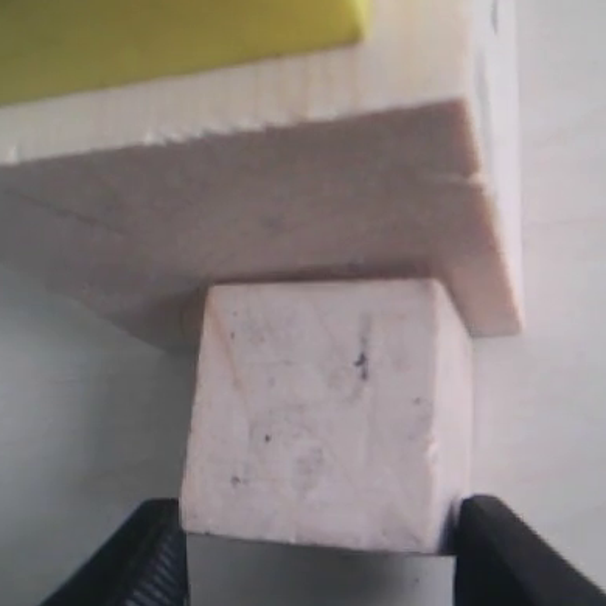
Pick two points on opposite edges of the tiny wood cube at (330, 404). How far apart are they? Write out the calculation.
Actual span ~ 3.8 cm
Edges: (323, 543), (337, 281)
Span in the image = sqrt((337 - 323)**2 + (543 - 281)**2) = 262 px
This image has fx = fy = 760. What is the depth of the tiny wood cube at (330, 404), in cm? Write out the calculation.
Depth = focal length * actual span / span in the image = 760 * 3.8 / 262 = 11.0 cm
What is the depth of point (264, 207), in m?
0.10
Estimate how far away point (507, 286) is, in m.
0.12
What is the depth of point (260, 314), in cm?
11.9
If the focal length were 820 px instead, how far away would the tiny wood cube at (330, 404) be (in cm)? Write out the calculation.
Depth = focal length * actual span / span in the image = 820 * 3.8 / 262 = 11.9 cm
